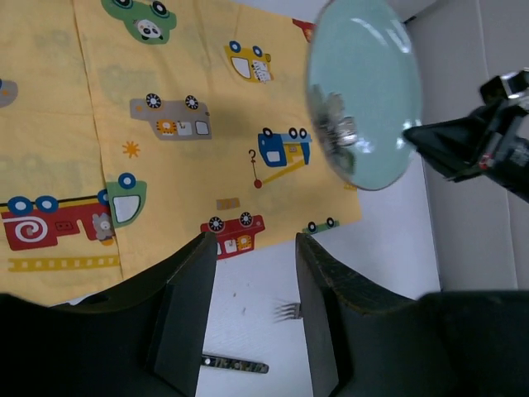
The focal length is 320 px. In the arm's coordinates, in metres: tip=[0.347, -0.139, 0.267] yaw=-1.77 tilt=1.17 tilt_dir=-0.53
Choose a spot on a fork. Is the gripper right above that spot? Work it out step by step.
Fork: pixel (289, 310)
Where the gripper would land: (122, 249)
Offset right in the image ≈ 0.243 m
Offset up in the image ≈ -0.089 m
Image right, in the arm's axes = (cos(yaw), sin(yaw)) = (cos(-1.77), sin(-1.77)) = (-0.198, -0.980)
Image up, in the arm's axes = (-sin(yaw), cos(yaw)) = (0.980, -0.198)
Move = offset right · image right + offset up · image up = 0.243 · (-0.198, -0.980) + (-0.089) · (0.980, -0.198) = (-0.135, -0.221) m
New position = tip + move = (0.347, -0.139) + (-0.135, -0.221) = (0.212, -0.360) m
Distance to move = √((-0.135)² + (-0.221)²) = 0.259 m
Lined up (within 0.02 m)? 0.259 ≥ 0.02, so no
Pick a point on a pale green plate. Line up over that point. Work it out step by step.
Pale green plate: pixel (362, 66)
Where the gripper would land: (122, 249)
Offset right in the image ≈ 0.173 m
Offset up in the image ≈ 0.181 m
Image right, in the arm's axes = (cos(yaw), sin(yaw)) = (cos(-1.77), sin(-1.77)) = (-0.198, -0.980)
Image up, in the arm's axes = (-sin(yaw), cos(yaw)) = (0.980, -0.198)
Move = offset right · image right + offset up · image up = 0.173 · (-0.198, -0.980) + 0.181 · (0.980, -0.198) = (0.143, -0.205) m
New position = tip + move = (0.347, -0.139) + (0.143, -0.205) = (0.490, -0.344) m
Distance to move = √(0.143² + (-0.205)²) = 0.250 m
Already lined up (within 0.02 m)? 0.250 ≥ 0.02, so no
